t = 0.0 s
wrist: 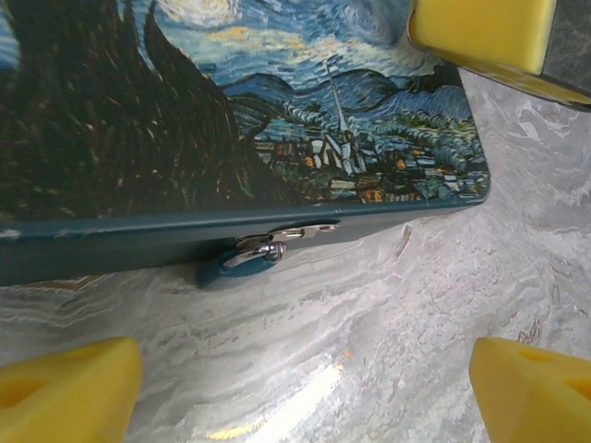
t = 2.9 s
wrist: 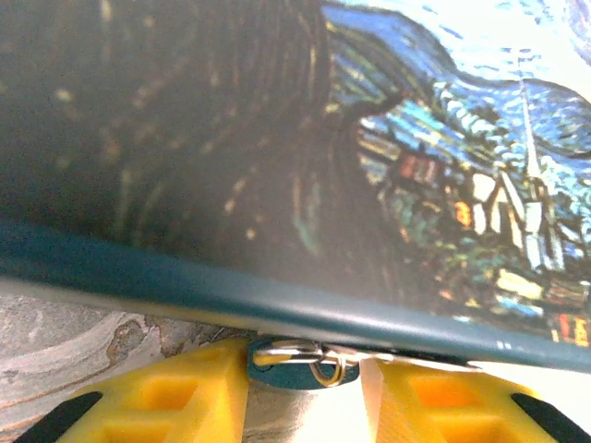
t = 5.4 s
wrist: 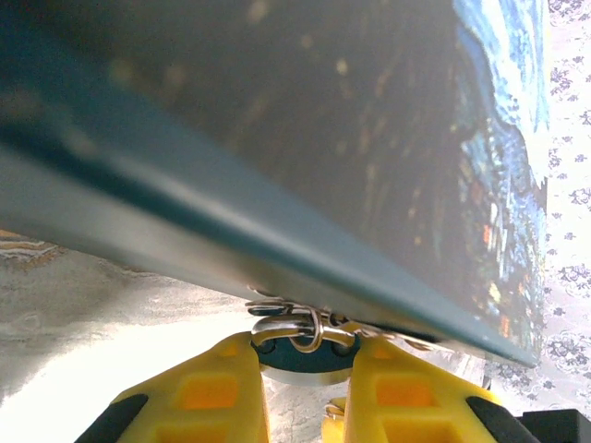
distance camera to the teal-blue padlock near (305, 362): 8.5 cm
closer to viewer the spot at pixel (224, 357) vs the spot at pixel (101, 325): the spot at pixel (224, 357)
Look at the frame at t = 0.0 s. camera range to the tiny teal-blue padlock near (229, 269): 12.4 cm
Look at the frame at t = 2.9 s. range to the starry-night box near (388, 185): 6.7 cm
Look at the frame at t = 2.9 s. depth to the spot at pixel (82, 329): 8.4 cm
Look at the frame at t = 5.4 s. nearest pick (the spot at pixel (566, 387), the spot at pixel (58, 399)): the spot at pixel (58, 399)
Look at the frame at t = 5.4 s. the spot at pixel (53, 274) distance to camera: 8.9 cm
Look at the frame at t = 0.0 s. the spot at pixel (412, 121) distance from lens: 12.1 cm
